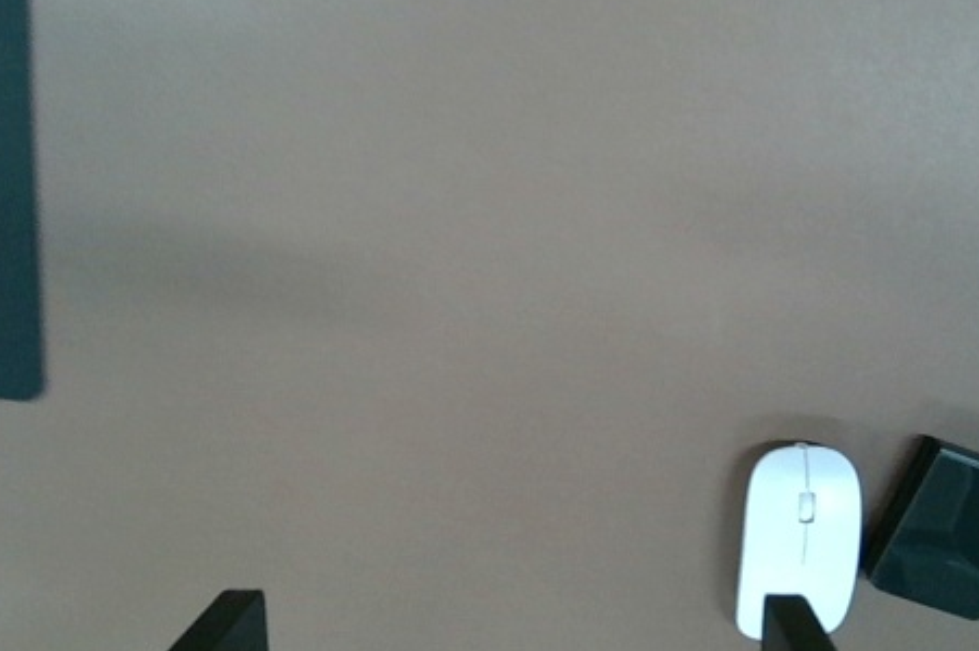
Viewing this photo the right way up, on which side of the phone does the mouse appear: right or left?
Left.

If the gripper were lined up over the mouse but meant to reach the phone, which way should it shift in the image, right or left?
Right.

